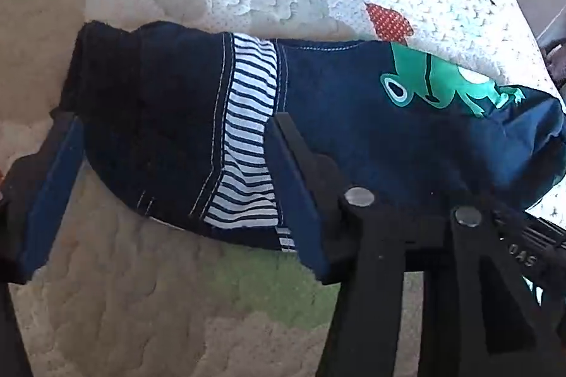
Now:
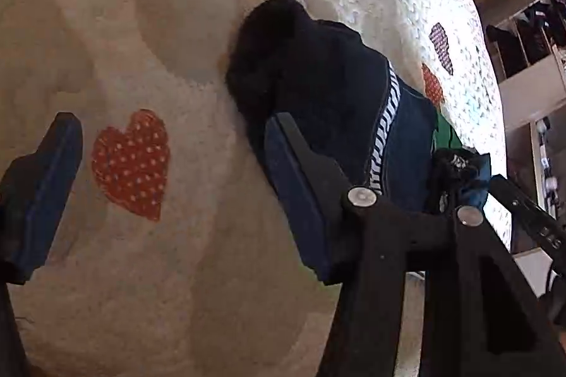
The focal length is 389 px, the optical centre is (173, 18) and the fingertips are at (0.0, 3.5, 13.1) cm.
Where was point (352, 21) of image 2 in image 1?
[236, 2]
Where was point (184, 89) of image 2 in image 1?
[16, 132]
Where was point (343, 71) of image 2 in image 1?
[140, 70]
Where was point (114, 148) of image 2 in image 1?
out of view
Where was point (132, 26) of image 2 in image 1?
out of view
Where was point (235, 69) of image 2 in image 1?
[62, 101]
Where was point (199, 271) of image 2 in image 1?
[47, 282]
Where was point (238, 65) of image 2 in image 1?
[63, 98]
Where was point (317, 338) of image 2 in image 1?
[236, 345]
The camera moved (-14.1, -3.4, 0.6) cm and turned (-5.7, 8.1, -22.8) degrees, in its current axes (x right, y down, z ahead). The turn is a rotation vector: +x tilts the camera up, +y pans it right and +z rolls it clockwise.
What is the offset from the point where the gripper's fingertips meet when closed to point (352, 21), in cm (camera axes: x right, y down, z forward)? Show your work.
In image 1: (236, 2)
Lens distortion: too large to triangulate
Depth ≈ 31.5 cm
Right of the camera ≈ 15.7 cm
Down from the camera ≈ 0.3 cm
Offset = (right, down, depth) − fingertips = (15.7, 0.3, 31.5) − (0.0, 3.5, 13.1) = (15.7, -3.2, 18.4) cm
Between the fingers? no
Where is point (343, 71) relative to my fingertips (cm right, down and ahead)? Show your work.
In image 1: (140, 70)
Lens distortion: large, but it has little effect on this depth
Corrected for the turn = (140, 70) rotated by (5.7, -8.1, 22.8) degrees = (75, 5)
Shift in x = 75 − 343 = -268 px
Pixels from centre = 75 − 173 = -98 px
Depth = (focal length × move right − pixels from centre × move ahead) ÷ shift = (389 × (-14.1) − (-98) × 0.6) ÷ (-268) = (-5484.9 − (-58.8)) ÷ (-268) = -5426.1 ÷ (-268) = 20.2 cm
Right of the camera ≈ 9.5 cm
Down from the camera ≈ 2.9 cm
Offset = (right, down, depth) − fingertips = (9.5, 2.9, 20.2) − (0.0, 3.5, 13.1) = (9.5, -0.6, 7.1) cm
Between the fingers? no
